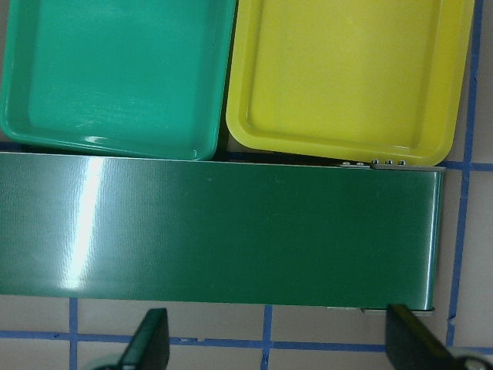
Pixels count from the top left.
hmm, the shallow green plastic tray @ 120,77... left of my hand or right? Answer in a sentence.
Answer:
In this image, the shallow green plastic tray @ 120,77 sits on the gripper's left.
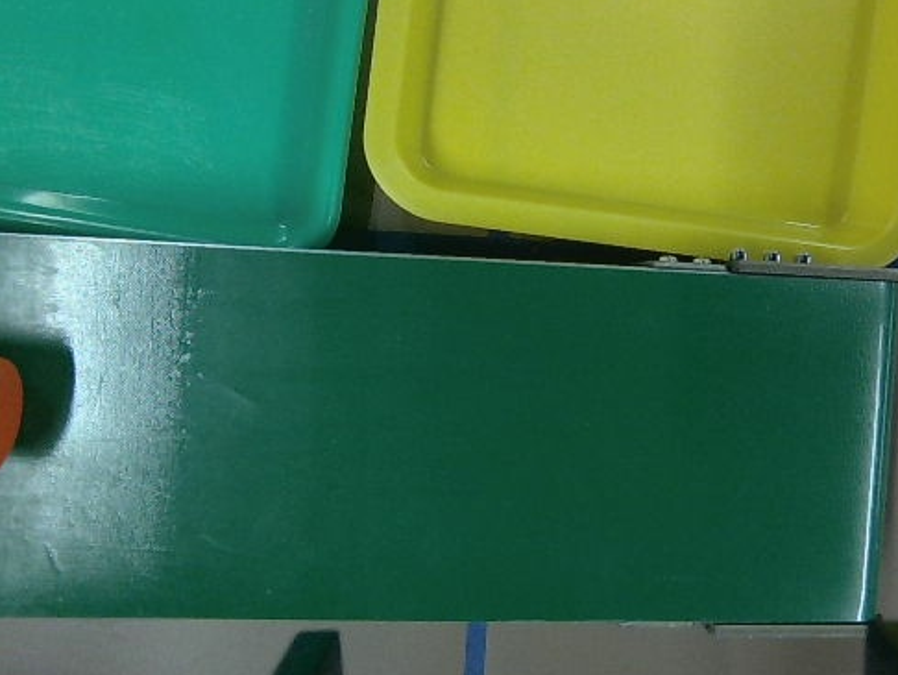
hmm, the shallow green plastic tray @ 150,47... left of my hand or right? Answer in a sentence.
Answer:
In this image, the shallow green plastic tray @ 150,47 sits on the gripper's left.
